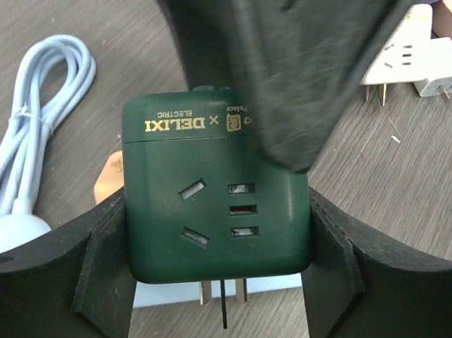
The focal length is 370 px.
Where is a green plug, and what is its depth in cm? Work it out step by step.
Position in the image: (219, 210)
Endpoints: (210, 87), (221, 279)
Size in the image = sqrt((221 - 210)^2 + (279 - 87)^2) = 192 px
Actual size ≈ 5.7 cm
Depth = focal length * actual size / size in the image = 370 * 5.7 / 192 = 11.0 cm
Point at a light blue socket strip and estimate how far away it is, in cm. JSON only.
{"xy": [154, 295], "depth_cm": 21.8}
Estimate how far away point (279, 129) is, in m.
0.077
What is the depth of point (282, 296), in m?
0.247
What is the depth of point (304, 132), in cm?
7.7
